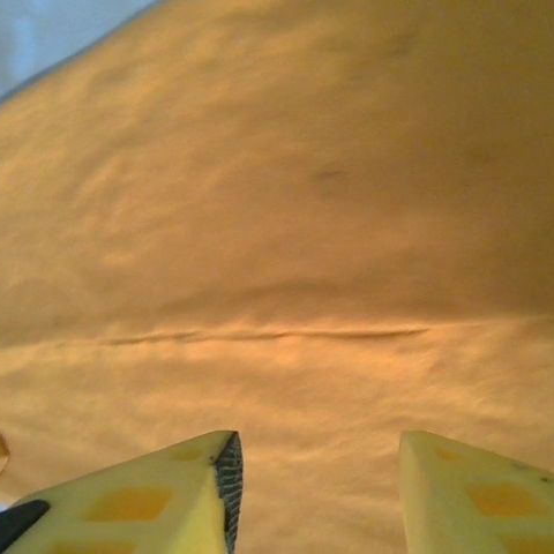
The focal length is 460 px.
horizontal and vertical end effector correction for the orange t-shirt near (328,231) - 0.1 in to the right, 1.0 in up.
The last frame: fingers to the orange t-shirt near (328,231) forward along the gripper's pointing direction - 2.5 in.
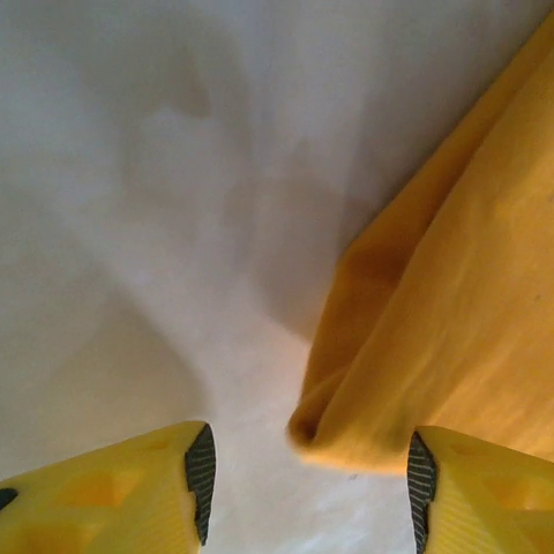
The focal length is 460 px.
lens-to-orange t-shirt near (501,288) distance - 4.6 in.
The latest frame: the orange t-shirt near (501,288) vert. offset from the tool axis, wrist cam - 0.8 in up.
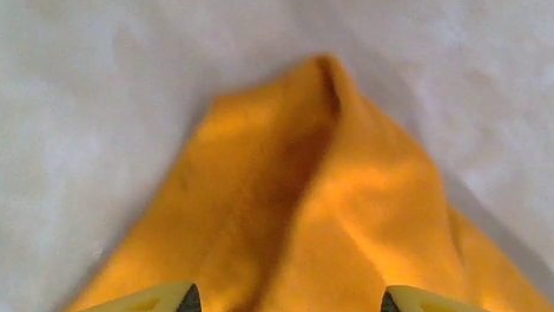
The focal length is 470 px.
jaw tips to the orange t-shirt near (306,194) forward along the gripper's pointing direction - 1.5 in.
